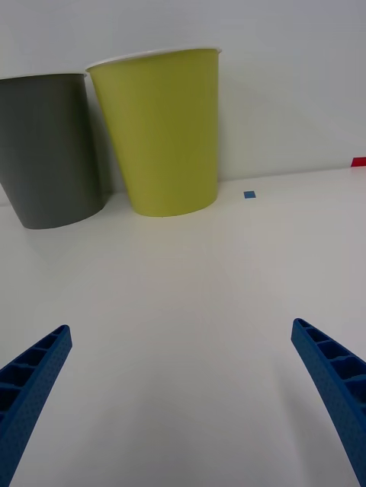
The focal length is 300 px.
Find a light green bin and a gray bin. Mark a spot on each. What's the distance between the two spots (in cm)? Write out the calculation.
Light green bin: at (164, 129), depth ≈ 42.0 cm
Gray bin: at (49, 152), depth ≈ 45.8 cm
Gap across the image ≈ 18.1 cm
Depth gap = 45.8 - 42.0 = 3.8 cm
Distance = √(gap across the image² + depth gap²) = √(18.1² + 3.8²) = 18.5 cm
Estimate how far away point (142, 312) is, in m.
0.282
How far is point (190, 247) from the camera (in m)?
0.386
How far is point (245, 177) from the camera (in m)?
0.633
